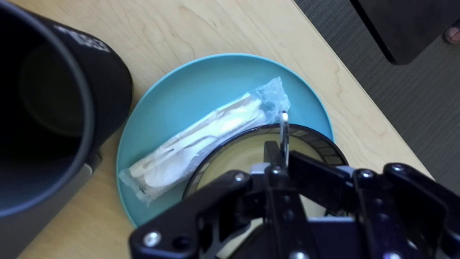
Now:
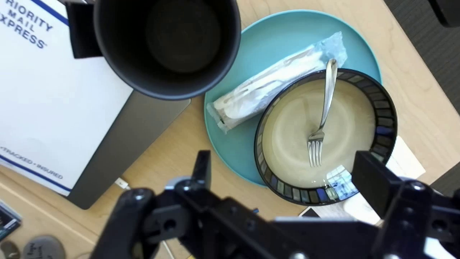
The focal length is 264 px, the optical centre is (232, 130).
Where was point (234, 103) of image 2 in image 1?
[156, 167]
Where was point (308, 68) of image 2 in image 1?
[245, 120]
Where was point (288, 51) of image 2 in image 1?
[220, 101]
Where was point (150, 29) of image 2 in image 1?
[27, 84]
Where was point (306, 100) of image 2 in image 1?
[246, 158]
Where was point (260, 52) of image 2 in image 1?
[186, 103]
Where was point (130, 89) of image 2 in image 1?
hidden
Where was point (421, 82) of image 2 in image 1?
[375, 127]
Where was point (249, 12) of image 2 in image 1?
[169, 56]
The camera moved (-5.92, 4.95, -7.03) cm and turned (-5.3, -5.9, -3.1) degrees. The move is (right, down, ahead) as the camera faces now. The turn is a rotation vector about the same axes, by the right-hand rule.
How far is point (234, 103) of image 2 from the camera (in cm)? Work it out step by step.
In image 1: (156, 167)
Lens distortion: small
Without the rotation = (156, 167) rotated by (5.3, 5.9, 3.1) degrees = (184, 138)
Disparity in x = 184 - 234 = -50 px
Pixels from centre = 184 - 232 = -48 px
Depth = (focal length * move right - pixels from centre * move ahead) / disparity = (264 * (-5.92) - (-48) * (-7.03)) / (-50) = (-1562.88 - 337.44) / (-50) = -1900.32 / (-50) = 38.0 cm
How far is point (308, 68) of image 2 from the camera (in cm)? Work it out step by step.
In image 1: (245, 120)
Lens distortion: small
Without the rotation = (245, 120) rotated by (5.3, 5.9, 3.1) degrees = (274, 97)
Disparity in x = 274 - 308 = -34 px
Pixels from centre = 274 - 232 = 42 px
Depth = (focal length * move right - pixels from centre * move ahead) / disparity = (264 * (-5.92) - 42 * (-7.03)) / (-34) = (-1562.88 - (-295.26)) / (-34) = -1267.62 / (-34) = 37.3 cm
